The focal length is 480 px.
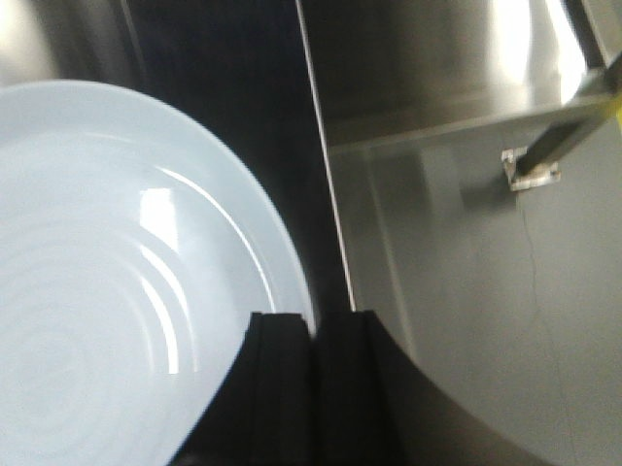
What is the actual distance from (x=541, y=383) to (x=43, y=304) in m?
0.931

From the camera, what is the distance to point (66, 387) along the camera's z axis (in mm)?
174

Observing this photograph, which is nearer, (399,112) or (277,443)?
(277,443)

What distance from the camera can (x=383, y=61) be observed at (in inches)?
26.09

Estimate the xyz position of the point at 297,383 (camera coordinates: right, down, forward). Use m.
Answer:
(-0.003, 0.031, 0.090)

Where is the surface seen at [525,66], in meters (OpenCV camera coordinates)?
(0.281, -0.199, 0.641)

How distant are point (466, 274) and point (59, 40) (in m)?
0.894

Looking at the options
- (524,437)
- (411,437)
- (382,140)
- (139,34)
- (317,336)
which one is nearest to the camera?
(411,437)

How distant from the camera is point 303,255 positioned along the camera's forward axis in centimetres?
16.9

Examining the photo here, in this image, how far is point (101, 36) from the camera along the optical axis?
0.657 ft

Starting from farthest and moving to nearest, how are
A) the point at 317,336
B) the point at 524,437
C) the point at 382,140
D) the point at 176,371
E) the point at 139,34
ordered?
the point at 524,437, the point at 382,140, the point at 139,34, the point at 176,371, the point at 317,336

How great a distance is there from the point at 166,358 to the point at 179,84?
10.6cm

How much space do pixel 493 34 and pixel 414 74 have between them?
0.122 meters

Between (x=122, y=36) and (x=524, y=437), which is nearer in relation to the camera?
(x=122, y=36)

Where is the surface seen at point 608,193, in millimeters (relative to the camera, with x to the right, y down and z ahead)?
(601, -47, 984)

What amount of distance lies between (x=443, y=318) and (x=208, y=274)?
0.846m

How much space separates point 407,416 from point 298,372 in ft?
0.077

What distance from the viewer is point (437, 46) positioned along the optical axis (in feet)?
2.176

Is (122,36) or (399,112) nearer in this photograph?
(122,36)

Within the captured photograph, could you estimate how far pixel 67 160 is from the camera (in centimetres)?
18.4

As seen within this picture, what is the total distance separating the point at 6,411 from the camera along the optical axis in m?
0.171

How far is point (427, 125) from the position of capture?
0.623 m

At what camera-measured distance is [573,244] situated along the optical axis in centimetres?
96.5
